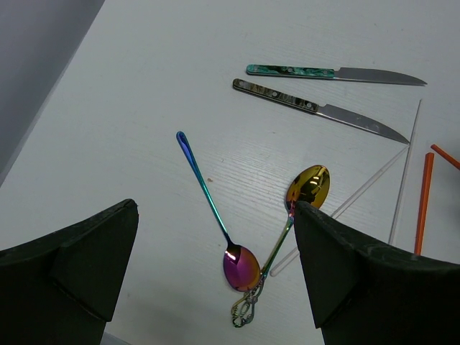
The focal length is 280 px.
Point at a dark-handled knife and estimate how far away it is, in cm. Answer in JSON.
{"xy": [333, 113], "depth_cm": 36.1}
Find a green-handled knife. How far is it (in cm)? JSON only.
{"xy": [348, 75], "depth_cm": 37.2}
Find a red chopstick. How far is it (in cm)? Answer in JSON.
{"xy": [430, 156], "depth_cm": 34.3}
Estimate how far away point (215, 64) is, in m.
0.385
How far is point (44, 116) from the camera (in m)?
0.381
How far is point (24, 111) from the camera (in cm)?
39.9
